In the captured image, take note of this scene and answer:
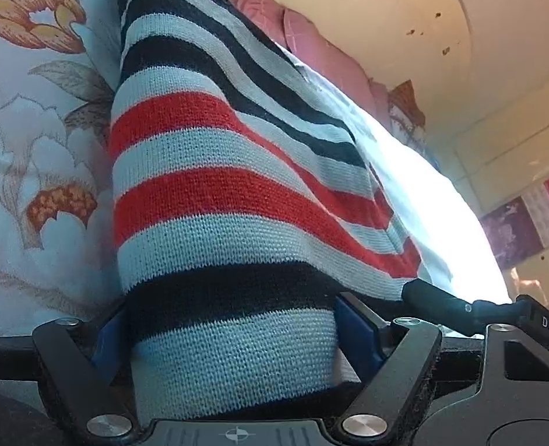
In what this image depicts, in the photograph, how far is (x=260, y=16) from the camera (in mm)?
1540

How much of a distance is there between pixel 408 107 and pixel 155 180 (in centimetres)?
252.9

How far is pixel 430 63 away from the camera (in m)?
2.194

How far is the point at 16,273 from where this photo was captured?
5.07 inches

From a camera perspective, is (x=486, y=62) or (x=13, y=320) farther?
(x=486, y=62)

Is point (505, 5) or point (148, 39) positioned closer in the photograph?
point (148, 39)

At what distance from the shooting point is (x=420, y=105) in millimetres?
2494

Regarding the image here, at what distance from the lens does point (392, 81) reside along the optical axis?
2275 mm

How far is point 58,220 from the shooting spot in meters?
0.151

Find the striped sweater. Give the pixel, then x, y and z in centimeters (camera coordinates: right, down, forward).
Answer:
(226, 165), at (-1.5, -1.8, 14.0)

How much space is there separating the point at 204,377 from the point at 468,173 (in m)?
3.098

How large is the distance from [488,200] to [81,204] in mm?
3044

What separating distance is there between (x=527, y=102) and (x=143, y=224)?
316.9 centimetres

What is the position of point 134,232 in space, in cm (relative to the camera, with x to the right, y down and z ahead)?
(-4.2, 0.3, 12.9)

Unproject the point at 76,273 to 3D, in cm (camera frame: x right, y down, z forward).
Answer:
(-7.2, 1.9, 14.8)

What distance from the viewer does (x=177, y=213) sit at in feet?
0.420

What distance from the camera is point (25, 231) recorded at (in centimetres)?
13.8

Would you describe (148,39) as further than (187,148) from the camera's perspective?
Yes
